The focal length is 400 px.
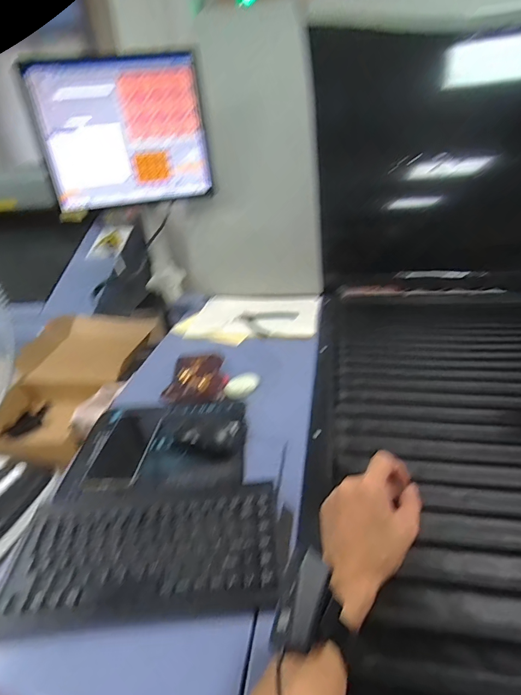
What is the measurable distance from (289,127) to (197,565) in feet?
3.161

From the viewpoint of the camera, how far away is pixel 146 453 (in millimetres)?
595

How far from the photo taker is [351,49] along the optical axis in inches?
47.56

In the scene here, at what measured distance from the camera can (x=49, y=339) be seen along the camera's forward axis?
4.485 feet

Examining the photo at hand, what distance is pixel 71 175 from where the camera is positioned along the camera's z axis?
35.07 inches

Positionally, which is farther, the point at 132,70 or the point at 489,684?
the point at 132,70

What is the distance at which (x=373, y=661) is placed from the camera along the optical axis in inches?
13.56

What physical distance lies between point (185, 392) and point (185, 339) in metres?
0.232

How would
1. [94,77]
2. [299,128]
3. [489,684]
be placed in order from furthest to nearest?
[299,128], [94,77], [489,684]

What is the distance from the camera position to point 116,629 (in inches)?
14.59

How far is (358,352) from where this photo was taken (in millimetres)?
818

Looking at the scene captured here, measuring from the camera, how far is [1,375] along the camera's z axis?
0.911 meters

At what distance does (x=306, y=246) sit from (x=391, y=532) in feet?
2.744

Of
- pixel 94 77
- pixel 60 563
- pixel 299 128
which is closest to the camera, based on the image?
pixel 60 563

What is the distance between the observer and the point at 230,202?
105.9 cm

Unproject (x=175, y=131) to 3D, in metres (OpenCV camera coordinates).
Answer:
(-0.193, -0.487, 0.896)

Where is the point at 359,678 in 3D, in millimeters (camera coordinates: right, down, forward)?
(82, 275, 329)

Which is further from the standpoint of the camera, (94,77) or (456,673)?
(94,77)

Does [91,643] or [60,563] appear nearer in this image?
[91,643]

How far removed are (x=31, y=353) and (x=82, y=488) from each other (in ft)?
3.208

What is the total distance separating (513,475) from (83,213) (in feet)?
3.191

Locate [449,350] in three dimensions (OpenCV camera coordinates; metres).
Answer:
(0.390, 0.006, 0.817)

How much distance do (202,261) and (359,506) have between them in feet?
2.973
